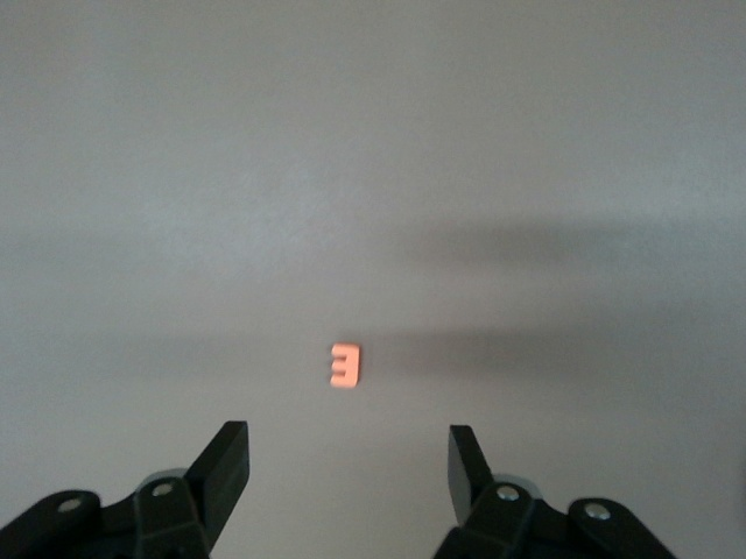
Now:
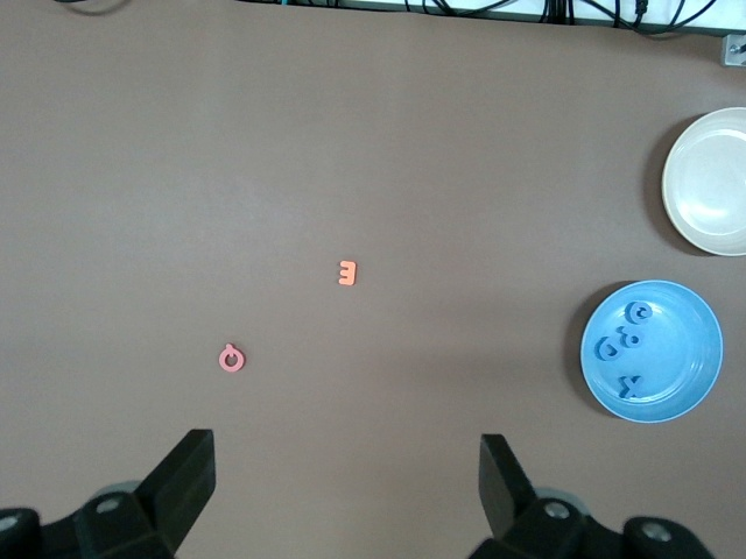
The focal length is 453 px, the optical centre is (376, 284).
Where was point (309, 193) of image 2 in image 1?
[270, 227]
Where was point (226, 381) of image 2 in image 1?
hidden
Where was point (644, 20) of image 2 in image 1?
out of view
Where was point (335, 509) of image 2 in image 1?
out of view
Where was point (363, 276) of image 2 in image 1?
[373, 369]
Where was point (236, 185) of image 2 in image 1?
[144, 219]
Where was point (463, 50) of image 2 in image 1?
out of view
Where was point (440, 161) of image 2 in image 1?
[508, 153]
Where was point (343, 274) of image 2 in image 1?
[337, 368]
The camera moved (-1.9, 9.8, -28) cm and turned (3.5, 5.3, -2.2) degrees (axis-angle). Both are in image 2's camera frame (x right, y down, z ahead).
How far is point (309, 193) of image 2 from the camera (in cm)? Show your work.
In image 1: (270, 227)
Lens distortion: small
Without the rotation = (270, 227) rotated by (-3.5, -5.3, 2.2) degrees = (227, 249)
Parallax in x = 227 - 309 = -82 px
Pixels from centre = 227 - 376 = -149 px
Depth = (focal length * move right - pixels from centre * move ahead) / parallax = (453 * (-1.9) - (-149) * (-28)) / (-82) = (-860.7 - 4172) / (-82) = -5032.7 / (-82) = 61.4 cm
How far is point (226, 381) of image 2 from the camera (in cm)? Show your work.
In image 1: hidden, so can't triangulate
Depth by eye ≈ 62.7 cm
